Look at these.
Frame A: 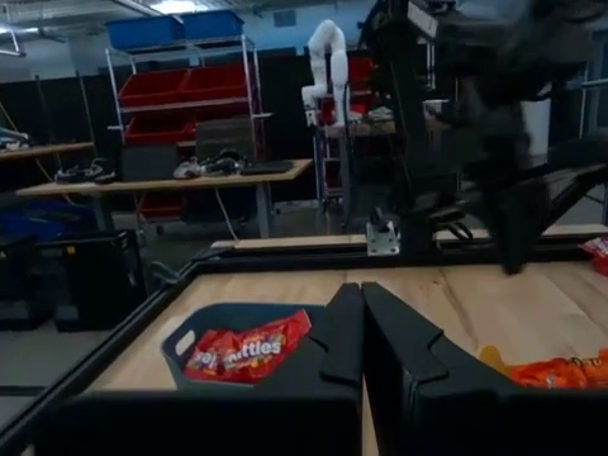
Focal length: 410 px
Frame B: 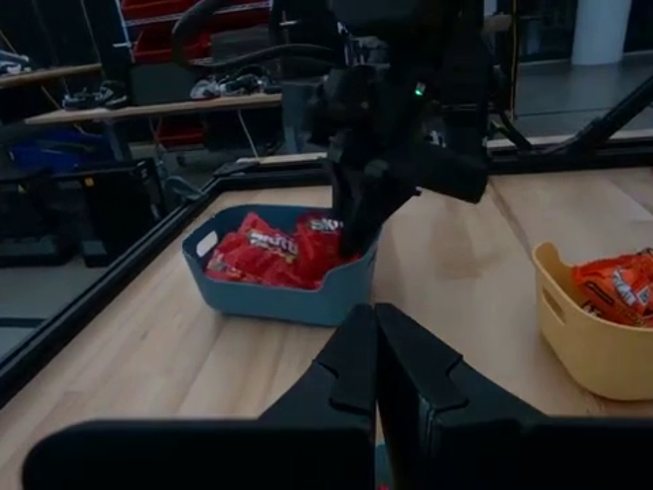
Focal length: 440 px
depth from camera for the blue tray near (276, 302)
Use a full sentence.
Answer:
In camera coordinates, the blue tray near (276, 302) has a depth of 0.34 meters.
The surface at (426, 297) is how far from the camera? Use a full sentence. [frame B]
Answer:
The depth of the surface at (426, 297) is 0.36 meters.
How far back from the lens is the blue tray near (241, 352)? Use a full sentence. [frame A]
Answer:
The blue tray near (241, 352) is at a depth of 0.35 meters.
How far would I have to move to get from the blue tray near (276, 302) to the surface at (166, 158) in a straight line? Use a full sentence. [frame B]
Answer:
distance from the blue tray near (276, 302) to the surface at (166, 158) is roughly 3.62 meters
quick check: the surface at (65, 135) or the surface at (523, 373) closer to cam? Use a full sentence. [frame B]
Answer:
Between the surface at (65, 135) and the surface at (523, 373), the one more in the foreground is the surface at (523, 373).
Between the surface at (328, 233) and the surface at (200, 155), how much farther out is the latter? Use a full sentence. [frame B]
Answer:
Depth-wise, the surface at (200, 155) exceeds the surface at (328, 233) by 3.30 meters.
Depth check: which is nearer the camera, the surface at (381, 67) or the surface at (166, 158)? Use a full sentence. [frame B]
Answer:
Weighing the surface at (381, 67) against the surface at (166, 158) for camera distance, the nearer is the surface at (381, 67).
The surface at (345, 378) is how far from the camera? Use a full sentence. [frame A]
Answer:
Relative to the camera, the surface at (345, 378) sits at a depth of 0.06 meters.
